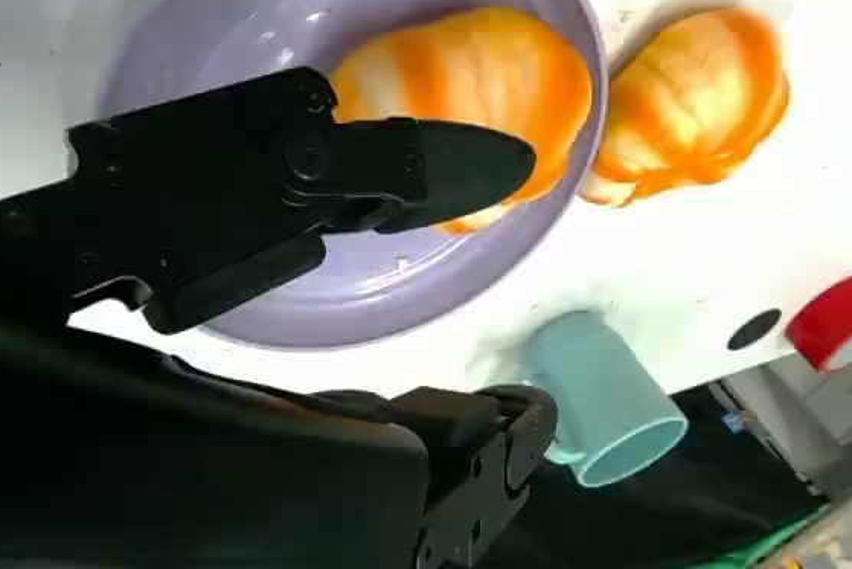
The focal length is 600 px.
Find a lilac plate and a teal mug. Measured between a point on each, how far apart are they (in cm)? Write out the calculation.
Lilac plate: at (256, 3), depth ~ 18.6 cm
Teal mug: at (611, 401), depth ~ 36.5 cm
Gap across the image ~ 22.4 cm
Depth gap = 36.5 - 18.6 = 17.9 cm
Distance = sqrt(gap across the image**2 + depth gap**2) = sqrt(22.4**2 + 17.9**2) = 28.7 cm
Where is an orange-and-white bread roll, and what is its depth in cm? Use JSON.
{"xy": [480, 80], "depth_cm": 20.2}
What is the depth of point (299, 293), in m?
0.289
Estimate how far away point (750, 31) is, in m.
0.242
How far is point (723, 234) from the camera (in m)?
0.406
